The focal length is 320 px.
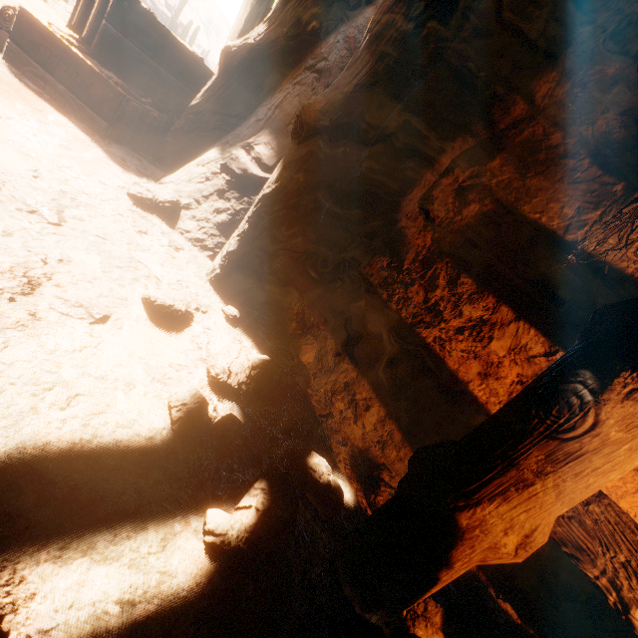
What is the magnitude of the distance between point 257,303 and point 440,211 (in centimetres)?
150

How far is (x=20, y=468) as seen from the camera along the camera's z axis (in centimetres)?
88

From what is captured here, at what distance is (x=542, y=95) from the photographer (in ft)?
5.79

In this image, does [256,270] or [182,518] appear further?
[256,270]

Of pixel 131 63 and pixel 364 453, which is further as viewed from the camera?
pixel 131 63

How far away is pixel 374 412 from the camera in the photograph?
2.12 metres

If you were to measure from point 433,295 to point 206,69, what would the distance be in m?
3.43

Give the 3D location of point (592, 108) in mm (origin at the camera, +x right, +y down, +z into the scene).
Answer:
(1389, -1070, 1619)

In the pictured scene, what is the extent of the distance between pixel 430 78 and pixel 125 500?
2.68 m

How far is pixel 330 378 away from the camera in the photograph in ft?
7.53

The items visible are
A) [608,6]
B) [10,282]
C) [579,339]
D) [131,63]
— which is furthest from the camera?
[131,63]

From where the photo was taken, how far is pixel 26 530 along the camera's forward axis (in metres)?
0.78

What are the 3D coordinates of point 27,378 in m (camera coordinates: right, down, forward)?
(-0.96, 0.20, 1.05)

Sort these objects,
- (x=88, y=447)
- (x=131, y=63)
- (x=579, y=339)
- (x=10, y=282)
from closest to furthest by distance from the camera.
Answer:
(x=88, y=447)
(x=579, y=339)
(x=10, y=282)
(x=131, y=63)

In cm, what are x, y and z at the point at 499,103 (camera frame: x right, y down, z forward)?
(106, -126, 186)

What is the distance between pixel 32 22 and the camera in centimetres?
264

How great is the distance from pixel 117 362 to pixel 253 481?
75cm

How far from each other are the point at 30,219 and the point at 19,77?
87.2 inches

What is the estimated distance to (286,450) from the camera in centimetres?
164

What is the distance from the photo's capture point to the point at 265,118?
275 centimetres

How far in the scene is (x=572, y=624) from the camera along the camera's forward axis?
1.62 metres

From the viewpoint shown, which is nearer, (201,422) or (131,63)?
(201,422)

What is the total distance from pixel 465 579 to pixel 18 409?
7.55 feet
